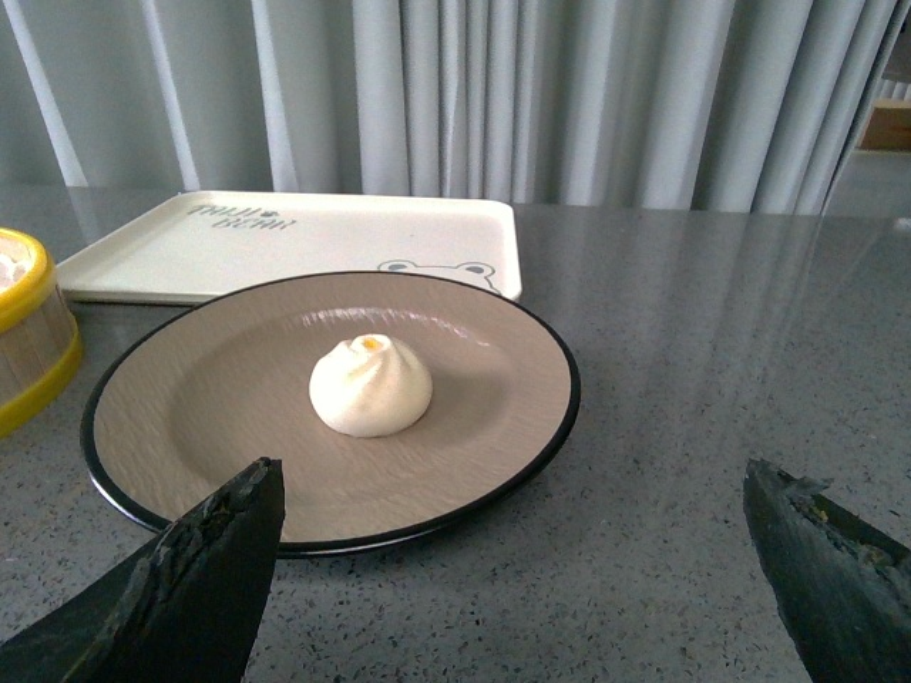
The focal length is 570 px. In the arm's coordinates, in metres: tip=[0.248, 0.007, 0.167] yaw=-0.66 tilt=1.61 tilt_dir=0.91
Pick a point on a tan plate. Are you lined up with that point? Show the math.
Tan plate: pixel (207, 397)
Spot straight below the gripper: below the image
Gap right in the image ≈ -0.133 m
Gap up in the image ≈ 0.158 m
Image right, in the arm's axes = (cos(yaw), sin(yaw)) = (cos(-0.66), sin(-0.66)) = (0.790, -0.613)
Image up, in the arm's axes = (-sin(yaw), cos(yaw)) = (0.613, 0.790)
Move = gap right * image right + gap up * image up = -0.133 * (0.790, -0.613) + 0.158 * (0.613, 0.790) = (-0.008, 0.206) m
Goal = tip + move = (0.248, 0.007) + (-0.008, 0.206) = (0.240, 0.213) m
Length of the move = sqrt((-0.008)^2 + 0.206^2) = 0.206 m
Lined up (within 0.02 m)? 0.206 >= 0.02, so no
